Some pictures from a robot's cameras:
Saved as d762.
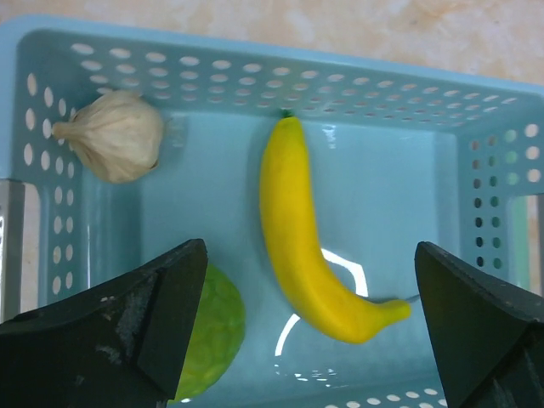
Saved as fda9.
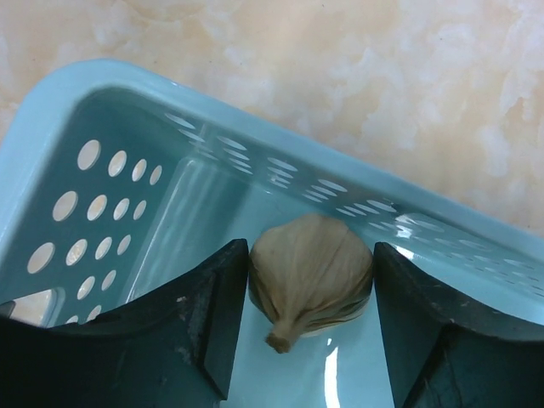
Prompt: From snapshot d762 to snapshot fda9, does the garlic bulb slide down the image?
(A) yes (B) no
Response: A

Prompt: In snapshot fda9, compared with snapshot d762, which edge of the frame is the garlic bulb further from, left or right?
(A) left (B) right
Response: A

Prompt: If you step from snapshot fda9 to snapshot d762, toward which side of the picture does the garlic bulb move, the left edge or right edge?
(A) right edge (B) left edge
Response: B

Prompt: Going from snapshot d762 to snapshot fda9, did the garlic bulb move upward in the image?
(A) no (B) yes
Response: A

